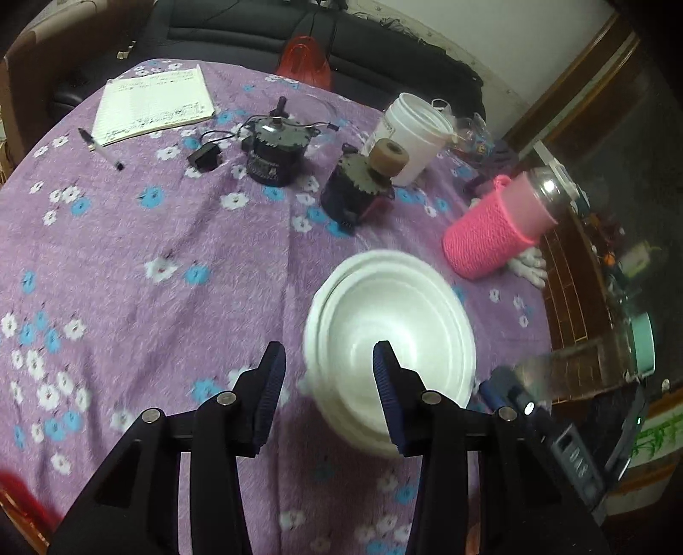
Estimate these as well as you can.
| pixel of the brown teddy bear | not in view |
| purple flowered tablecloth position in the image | (170, 265) |
